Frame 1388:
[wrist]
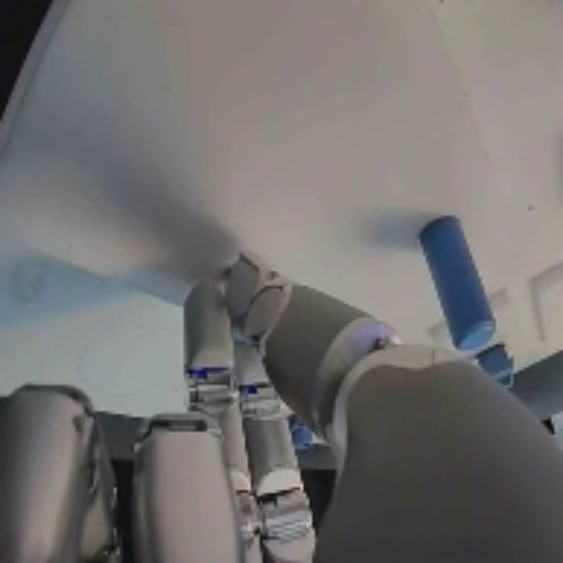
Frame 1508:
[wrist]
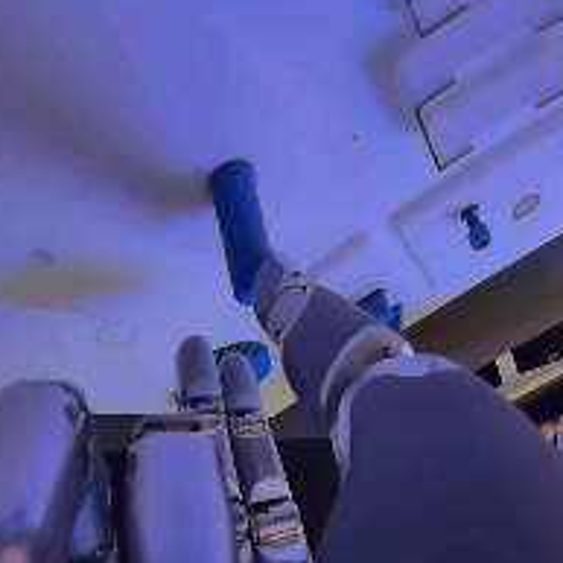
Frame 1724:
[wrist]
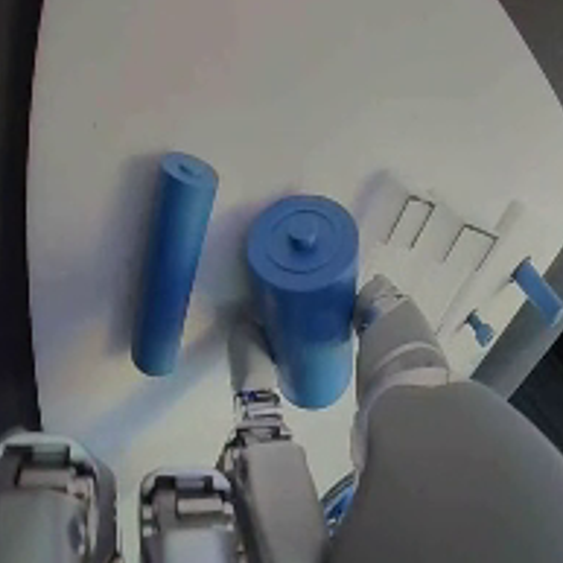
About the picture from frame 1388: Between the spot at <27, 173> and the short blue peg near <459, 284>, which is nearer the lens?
The spot at <27, 173>.

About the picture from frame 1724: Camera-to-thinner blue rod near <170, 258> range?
9.3 cm.

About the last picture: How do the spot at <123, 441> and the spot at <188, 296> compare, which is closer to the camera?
The spot at <188, 296>.

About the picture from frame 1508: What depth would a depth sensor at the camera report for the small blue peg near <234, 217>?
13.3 cm.

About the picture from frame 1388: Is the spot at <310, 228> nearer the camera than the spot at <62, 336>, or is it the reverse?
The spot at <310, 228>.

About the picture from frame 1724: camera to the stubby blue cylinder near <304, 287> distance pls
10.8 cm.

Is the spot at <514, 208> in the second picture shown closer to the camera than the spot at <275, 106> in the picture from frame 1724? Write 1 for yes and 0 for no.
0

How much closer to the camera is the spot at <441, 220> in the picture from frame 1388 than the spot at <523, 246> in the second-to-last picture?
15.6 cm.

